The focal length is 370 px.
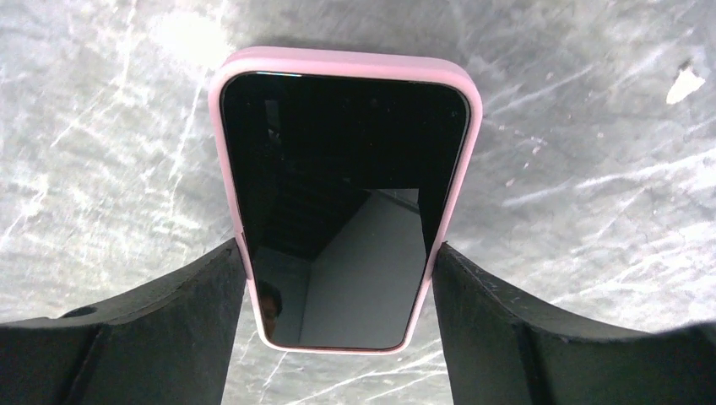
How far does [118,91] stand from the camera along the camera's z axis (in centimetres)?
11.9

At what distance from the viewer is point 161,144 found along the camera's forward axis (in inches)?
5.19

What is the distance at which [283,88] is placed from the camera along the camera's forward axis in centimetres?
10.1

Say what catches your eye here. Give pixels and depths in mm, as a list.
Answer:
- pink phone case [338,61]: 98 mm

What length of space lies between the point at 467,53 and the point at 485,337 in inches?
3.28

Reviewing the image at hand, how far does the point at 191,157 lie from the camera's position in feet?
0.44

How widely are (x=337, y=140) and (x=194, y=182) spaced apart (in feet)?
0.22

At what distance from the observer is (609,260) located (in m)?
0.17

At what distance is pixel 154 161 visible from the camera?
0.14 meters

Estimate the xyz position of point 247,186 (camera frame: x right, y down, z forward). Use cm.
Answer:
(-3.6, -0.6, 12.1)

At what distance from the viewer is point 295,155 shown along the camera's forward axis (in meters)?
0.11

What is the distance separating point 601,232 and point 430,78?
0.12 meters

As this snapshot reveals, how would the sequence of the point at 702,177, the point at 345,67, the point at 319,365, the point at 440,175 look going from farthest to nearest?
1. the point at 319,365
2. the point at 702,177
3. the point at 440,175
4. the point at 345,67

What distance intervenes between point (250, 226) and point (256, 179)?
0.02 metres

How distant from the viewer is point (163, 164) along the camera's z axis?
137mm

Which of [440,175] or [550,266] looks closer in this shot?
[440,175]

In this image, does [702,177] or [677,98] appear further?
[702,177]

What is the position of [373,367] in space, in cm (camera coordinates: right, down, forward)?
(1.0, 10.3, 23.1)
